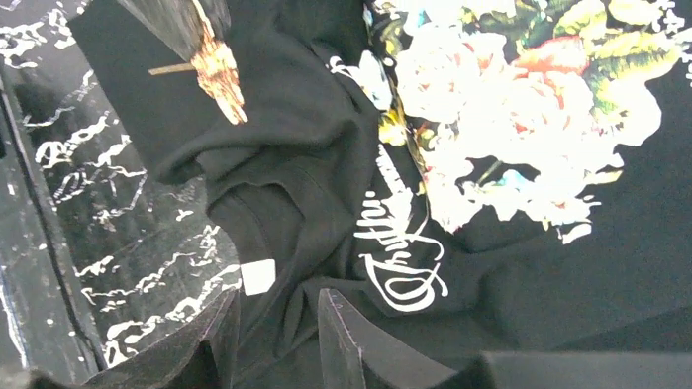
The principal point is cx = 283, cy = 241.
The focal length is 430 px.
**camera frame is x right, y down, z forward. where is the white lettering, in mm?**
(88, 15, 325)

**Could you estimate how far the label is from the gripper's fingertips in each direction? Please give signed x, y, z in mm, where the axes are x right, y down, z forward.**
(-20, 12, 211)

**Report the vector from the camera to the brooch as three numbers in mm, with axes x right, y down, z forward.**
(-18, -49, 120)

